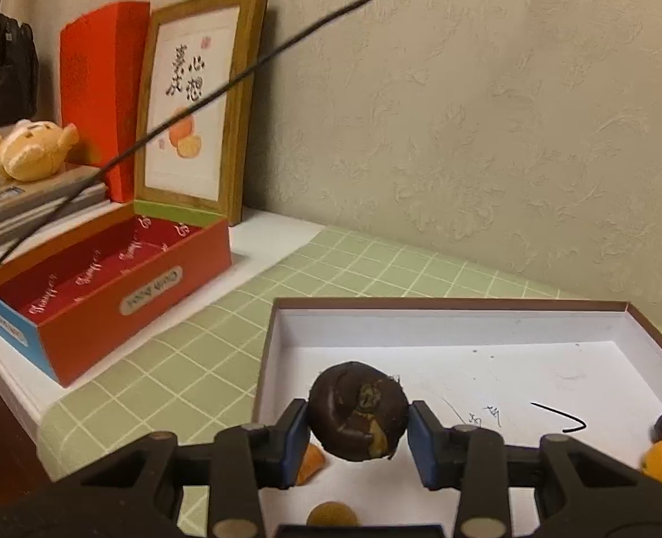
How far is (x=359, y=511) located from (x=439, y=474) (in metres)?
0.13

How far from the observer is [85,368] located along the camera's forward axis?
0.972ft

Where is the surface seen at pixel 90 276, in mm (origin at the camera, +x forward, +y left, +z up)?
(440, 284, -3)

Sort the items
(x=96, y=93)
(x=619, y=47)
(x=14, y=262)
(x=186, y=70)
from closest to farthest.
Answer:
1. (x=619, y=47)
2. (x=14, y=262)
3. (x=186, y=70)
4. (x=96, y=93)

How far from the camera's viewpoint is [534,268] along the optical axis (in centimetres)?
46.3

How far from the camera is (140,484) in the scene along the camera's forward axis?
0.230ft

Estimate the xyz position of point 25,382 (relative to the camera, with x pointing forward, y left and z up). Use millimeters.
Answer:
(279, 262, -87)

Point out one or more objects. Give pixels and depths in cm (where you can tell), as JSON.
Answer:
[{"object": "slanting black cable", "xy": [260, 62]}, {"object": "open red box", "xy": [106, 288], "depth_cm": 30.5}, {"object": "shallow white box", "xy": [444, 332], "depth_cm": 33.1}, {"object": "plush toy", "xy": [29, 150], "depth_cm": 57.6}]

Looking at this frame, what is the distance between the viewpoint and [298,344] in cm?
33.2

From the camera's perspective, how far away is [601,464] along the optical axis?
0.234 ft

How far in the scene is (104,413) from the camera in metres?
0.26

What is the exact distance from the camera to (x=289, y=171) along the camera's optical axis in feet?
1.97

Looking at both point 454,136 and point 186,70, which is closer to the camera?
point 454,136

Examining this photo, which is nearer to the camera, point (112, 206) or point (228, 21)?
point (228, 21)

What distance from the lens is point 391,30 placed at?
448 mm

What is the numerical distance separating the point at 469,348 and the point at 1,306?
0.41 metres

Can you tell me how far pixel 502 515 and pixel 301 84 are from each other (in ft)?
1.86

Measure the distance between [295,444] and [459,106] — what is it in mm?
437
